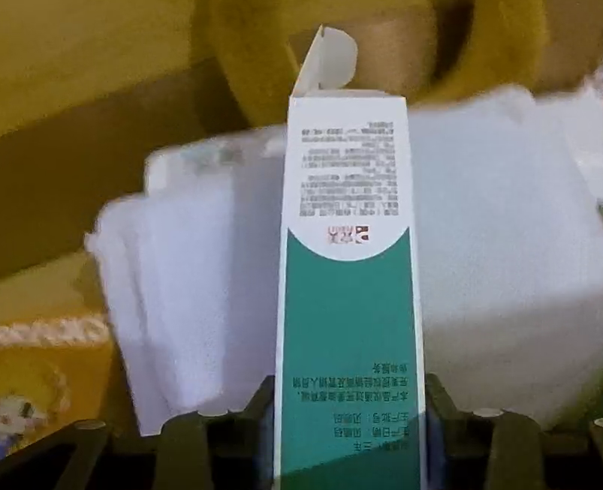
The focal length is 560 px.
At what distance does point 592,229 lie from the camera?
193 millimetres

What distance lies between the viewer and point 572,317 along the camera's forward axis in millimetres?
174

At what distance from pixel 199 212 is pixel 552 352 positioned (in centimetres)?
13.3

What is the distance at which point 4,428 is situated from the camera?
18.8 centimetres

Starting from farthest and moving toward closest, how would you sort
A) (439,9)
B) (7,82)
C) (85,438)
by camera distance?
(439,9)
(7,82)
(85,438)

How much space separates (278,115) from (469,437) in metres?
0.208

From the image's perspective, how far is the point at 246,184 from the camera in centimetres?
20.6

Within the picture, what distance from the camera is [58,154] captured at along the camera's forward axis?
292 millimetres

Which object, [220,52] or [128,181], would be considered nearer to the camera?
[220,52]

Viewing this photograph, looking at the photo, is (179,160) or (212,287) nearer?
(212,287)

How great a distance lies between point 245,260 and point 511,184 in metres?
0.104

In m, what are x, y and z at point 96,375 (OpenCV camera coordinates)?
(-0.081, 0.050, 0.204)

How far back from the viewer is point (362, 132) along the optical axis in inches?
6.10

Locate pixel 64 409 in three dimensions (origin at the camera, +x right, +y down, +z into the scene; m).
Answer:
(-0.091, 0.062, 0.193)

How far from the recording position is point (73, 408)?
193 millimetres

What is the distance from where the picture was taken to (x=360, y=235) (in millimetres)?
141

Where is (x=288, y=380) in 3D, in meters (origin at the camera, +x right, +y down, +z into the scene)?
(-0.003, 0.031, 0.126)

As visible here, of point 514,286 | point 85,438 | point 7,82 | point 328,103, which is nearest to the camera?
point 85,438

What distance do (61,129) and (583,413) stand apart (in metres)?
0.282

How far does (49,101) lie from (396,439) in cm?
25.2

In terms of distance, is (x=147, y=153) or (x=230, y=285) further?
(x=147, y=153)

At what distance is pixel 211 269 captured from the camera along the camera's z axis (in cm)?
18.9

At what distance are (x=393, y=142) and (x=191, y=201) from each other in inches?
3.34
